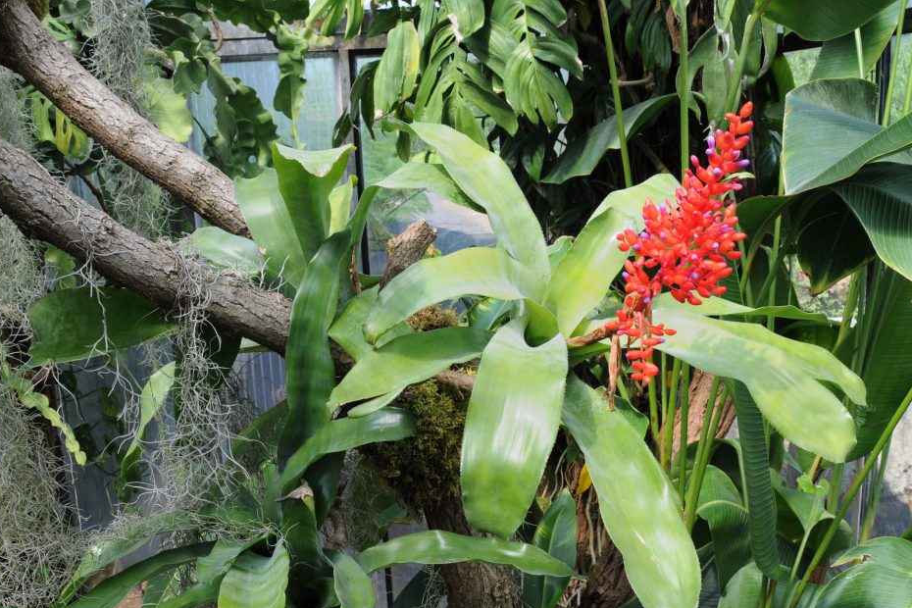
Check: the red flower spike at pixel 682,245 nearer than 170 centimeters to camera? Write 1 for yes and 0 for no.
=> 1
